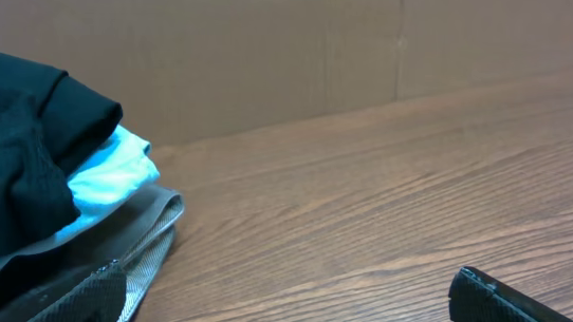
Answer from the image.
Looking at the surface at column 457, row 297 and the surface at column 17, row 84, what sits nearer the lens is the surface at column 457, row 297.
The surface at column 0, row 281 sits 0.200 m from the camera.
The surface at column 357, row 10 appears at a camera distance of 0.569 m.
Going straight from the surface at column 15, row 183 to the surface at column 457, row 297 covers 0.202 m.
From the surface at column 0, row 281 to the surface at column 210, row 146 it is 0.393 m.
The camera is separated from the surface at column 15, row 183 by 0.173 m.
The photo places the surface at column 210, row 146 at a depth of 0.579 m.
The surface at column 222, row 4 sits 0.515 m from the camera.
